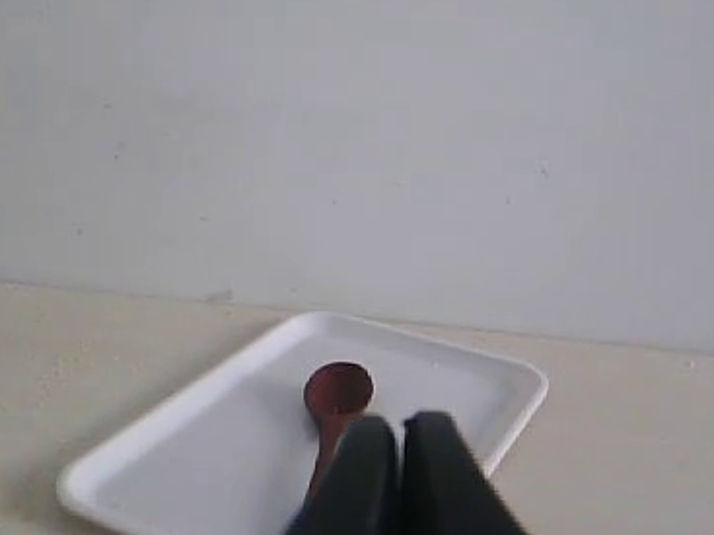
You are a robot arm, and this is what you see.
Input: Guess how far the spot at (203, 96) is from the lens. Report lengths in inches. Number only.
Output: 27
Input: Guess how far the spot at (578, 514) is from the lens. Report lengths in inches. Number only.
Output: 20
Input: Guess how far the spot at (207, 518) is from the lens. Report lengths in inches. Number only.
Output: 19
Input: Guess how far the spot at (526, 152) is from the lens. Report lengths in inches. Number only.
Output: 25
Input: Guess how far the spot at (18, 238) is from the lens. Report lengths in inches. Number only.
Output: 30
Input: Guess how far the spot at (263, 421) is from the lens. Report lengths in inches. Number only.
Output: 23
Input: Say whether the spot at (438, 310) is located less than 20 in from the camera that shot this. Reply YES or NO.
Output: NO
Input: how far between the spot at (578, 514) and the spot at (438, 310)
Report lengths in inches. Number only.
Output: 9
